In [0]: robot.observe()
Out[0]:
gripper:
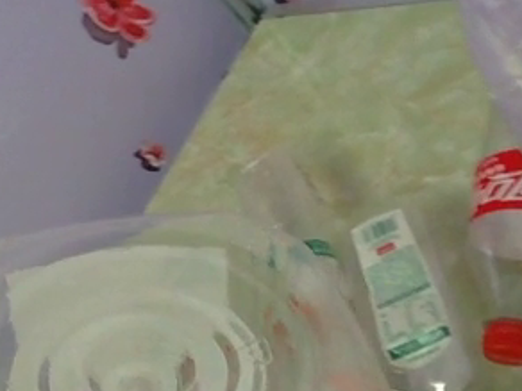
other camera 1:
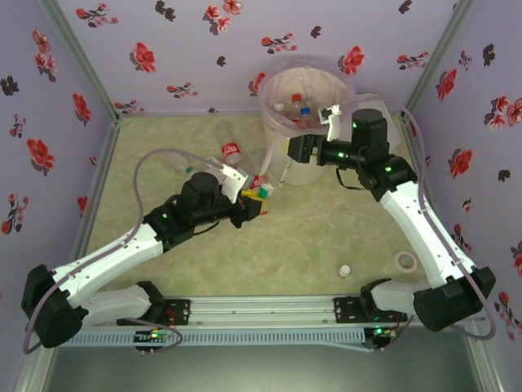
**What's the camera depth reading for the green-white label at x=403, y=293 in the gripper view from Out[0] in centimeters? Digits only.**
45.5

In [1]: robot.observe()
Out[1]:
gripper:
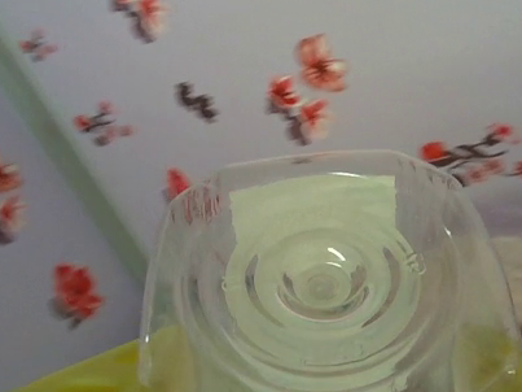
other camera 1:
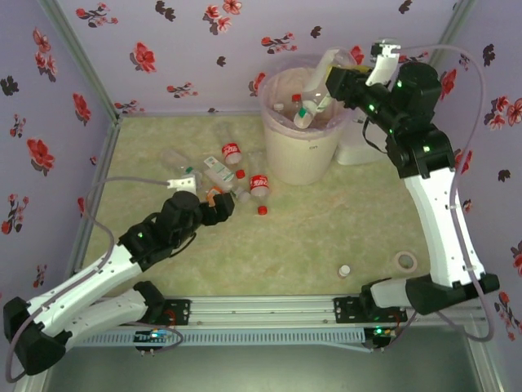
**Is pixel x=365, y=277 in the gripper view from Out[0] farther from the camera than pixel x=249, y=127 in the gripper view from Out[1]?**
No

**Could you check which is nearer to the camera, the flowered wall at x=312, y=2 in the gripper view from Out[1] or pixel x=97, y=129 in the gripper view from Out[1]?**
flowered wall at x=312, y=2 in the gripper view from Out[1]

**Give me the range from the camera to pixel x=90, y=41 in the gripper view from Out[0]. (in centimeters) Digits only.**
80.8

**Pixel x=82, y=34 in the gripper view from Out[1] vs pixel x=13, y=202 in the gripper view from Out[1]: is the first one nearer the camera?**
Yes

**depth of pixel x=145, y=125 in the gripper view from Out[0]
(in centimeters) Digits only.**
87.1

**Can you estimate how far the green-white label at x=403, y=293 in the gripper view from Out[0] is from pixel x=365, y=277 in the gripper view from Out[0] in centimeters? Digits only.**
3.0

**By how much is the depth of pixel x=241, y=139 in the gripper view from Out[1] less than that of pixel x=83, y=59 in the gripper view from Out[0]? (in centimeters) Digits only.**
12.1

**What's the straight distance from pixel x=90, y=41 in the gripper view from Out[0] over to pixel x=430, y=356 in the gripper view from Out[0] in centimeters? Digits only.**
56.0

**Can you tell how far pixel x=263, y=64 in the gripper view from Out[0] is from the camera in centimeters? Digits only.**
81.2

